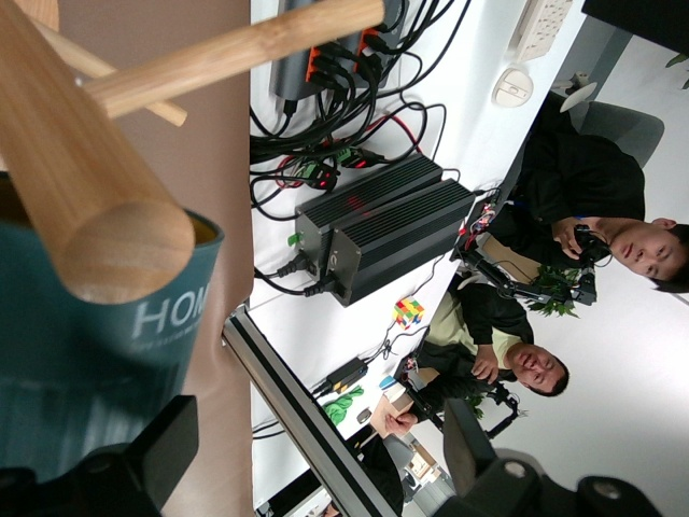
Q: Alignment to the teal cup at 89,371, two components please: lateral and vertical. Use centimetres. Reply in plain English.
A: In the plane normal to the approach direction, the tool must move to align with the teal cup at 89,371 by 5 cm to the left and 4 cm up.
